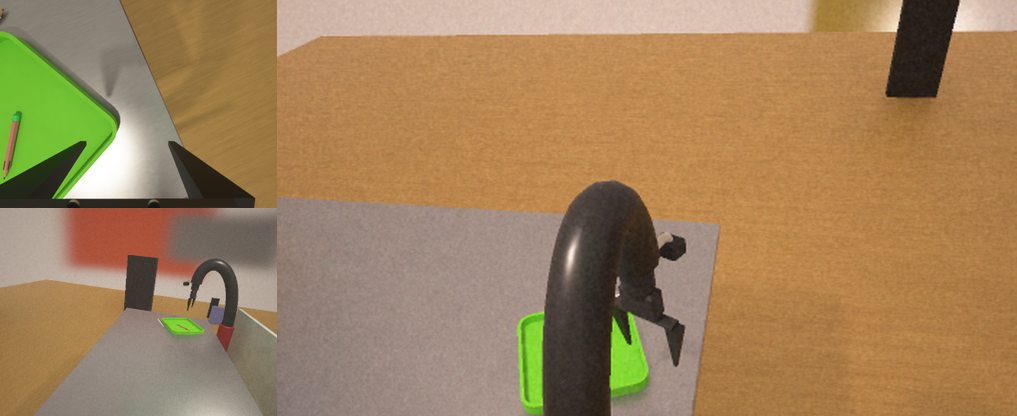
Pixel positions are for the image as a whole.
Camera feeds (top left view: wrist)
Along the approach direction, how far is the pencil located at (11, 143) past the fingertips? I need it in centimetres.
The pencil located at (11, 143): 5.8 cm.
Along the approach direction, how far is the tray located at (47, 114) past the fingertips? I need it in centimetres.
The tray located at (47, 114): 7.0 cm.
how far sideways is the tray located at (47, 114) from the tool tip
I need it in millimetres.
Probably 118 mm left.
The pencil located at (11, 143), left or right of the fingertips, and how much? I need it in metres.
Something like 0.163 m left.
